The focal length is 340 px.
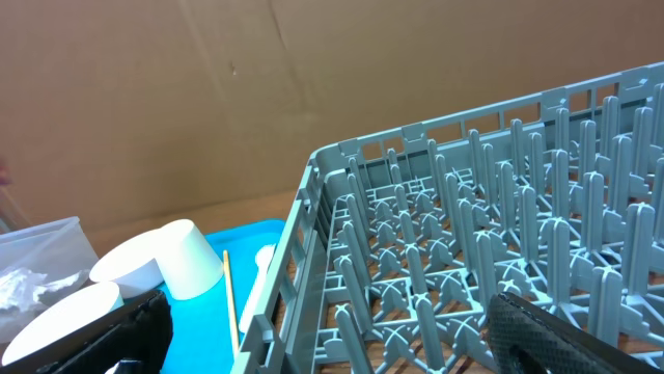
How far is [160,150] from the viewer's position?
66.8 cm

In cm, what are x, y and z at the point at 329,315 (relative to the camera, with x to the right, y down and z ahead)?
(0.0, 12.7, 32.9)

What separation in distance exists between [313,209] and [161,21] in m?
0.43

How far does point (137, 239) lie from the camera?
0.53 m

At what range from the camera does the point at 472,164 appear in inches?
17.41

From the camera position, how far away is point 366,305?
287 millimetres

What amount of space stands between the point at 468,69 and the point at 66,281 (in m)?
0.72

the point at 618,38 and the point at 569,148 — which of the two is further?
the point at 618,38

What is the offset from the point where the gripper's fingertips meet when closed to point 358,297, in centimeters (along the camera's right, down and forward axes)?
(2.5, 5.9, 18.6)

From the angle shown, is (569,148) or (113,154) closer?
(569,148)

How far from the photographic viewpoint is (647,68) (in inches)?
16.04

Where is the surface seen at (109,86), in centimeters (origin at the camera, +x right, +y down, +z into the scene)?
(-40.8, -18.4, 62.1)

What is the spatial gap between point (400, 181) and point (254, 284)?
0.25m

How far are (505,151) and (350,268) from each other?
30.5 cm

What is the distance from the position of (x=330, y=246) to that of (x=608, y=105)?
14.56 inches

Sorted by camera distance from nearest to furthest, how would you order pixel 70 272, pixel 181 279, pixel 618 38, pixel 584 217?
pixel 584 217 → pixel 181 279 → pixel 618 38 → pixel 70 272

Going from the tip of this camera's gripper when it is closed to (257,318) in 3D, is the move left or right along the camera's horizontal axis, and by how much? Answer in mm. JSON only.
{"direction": "left", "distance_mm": 47}

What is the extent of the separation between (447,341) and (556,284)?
0.309 feet

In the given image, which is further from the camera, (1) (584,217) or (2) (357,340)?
(1) (584,217)

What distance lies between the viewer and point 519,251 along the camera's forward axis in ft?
1.11

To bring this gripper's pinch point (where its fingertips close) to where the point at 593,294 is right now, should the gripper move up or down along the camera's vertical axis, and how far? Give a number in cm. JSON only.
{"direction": "down", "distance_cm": 3.6}

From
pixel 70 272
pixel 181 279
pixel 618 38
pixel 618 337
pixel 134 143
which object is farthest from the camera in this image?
pixel 134 143

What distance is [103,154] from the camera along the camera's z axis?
27.25 inches

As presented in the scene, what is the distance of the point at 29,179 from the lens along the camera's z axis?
0.75 m

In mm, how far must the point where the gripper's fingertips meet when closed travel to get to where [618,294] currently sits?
218

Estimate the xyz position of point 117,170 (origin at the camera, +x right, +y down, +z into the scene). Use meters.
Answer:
(-0.446, -0.031, 0.706)

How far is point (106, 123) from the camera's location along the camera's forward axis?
2.155ft
